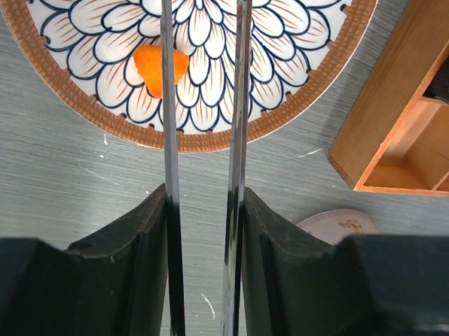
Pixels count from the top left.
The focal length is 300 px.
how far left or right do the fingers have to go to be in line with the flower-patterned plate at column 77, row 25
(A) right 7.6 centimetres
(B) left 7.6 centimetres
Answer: B
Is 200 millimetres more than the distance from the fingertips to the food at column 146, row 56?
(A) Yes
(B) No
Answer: A
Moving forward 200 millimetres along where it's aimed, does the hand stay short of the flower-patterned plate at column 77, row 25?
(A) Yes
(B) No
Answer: B
